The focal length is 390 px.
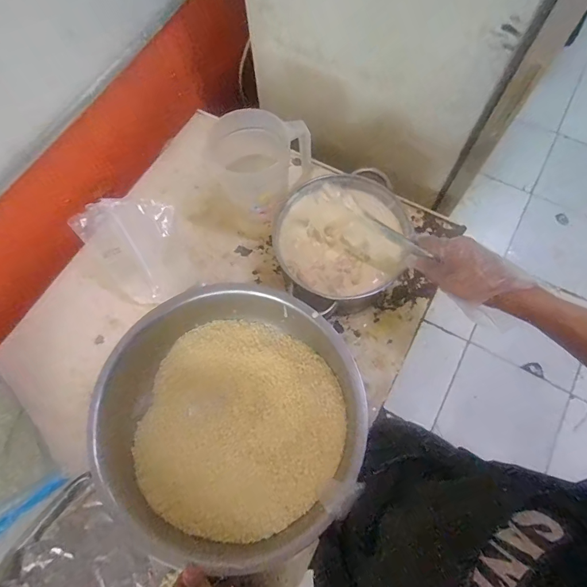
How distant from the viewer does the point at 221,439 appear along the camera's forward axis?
639 millimetres

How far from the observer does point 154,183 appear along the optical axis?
32.93 inches

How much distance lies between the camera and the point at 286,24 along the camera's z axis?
718 mm

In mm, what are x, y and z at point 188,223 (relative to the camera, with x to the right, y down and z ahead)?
(-225, -150, 820)

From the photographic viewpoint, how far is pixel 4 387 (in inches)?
26.11

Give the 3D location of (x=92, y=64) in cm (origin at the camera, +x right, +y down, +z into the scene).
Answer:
(-40.2, -45.7, 76.0)

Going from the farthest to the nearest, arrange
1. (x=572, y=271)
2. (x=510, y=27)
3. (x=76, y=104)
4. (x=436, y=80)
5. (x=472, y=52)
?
(x=572, y=271), (x=76, y=104), (x=436, y=80), (x=472, y=52), (x=510, y=27)

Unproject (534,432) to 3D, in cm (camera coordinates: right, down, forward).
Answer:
(85.0, 49.2, 138.5)

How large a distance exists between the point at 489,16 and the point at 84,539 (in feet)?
3.215

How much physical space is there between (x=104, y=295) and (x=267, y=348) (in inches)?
13.68

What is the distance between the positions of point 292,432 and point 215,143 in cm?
49.8

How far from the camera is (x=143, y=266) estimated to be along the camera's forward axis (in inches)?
25.95

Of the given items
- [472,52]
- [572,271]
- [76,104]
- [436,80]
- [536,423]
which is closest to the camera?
[472,52]

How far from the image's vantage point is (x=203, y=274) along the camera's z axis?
773mm

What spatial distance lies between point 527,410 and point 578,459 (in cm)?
19.7

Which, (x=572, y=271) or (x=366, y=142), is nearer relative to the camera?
(x=366, y=142)

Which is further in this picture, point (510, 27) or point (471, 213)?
point (471, 213)

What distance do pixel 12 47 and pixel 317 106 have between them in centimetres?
56.7

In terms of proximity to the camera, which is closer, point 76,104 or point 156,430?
point 156,430

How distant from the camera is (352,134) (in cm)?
85.7

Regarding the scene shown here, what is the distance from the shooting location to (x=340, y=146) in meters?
0.902

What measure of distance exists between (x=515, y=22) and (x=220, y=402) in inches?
28.22

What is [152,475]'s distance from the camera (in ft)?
1.934
